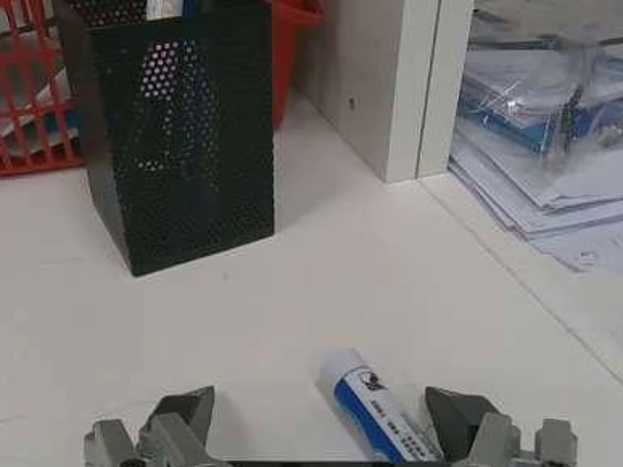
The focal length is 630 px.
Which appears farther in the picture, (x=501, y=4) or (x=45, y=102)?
(x=501, y=4)

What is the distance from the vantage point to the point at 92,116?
25.6cm

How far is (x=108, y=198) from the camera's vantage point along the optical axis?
0.279 metres

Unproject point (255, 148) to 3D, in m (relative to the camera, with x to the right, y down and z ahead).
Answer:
(-0.025, -0.037, 0.276)

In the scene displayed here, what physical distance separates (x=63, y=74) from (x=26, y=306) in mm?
125

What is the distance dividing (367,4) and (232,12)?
0.366 feet

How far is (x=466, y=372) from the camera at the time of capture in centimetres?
23.7

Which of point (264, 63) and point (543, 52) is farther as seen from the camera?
point (543, 52)

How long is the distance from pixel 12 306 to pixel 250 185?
11.5 cm

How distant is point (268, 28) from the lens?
0.251 meters

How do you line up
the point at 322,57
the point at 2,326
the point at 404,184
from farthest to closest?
1. the point at 322,57
2. the point at 404,184
3. the point at 2,326

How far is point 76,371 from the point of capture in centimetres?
23.3

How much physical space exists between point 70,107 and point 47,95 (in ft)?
0.041

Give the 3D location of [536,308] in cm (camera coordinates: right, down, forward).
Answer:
(9.5, 3.2, 26.7)

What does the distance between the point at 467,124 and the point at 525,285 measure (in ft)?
0.385

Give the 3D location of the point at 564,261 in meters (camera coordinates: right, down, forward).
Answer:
(0.116, 0.013, 0.293)

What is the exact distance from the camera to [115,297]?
10.53 inches

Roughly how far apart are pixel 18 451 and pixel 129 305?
3.02 inches

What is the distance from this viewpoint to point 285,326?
256 millimetres

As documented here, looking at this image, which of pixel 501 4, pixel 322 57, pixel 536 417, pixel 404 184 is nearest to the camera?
pixel 536 417

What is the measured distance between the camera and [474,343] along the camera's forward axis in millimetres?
250

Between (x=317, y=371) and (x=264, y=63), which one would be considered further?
(x=264, y=63)

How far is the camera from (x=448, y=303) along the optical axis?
269 mm
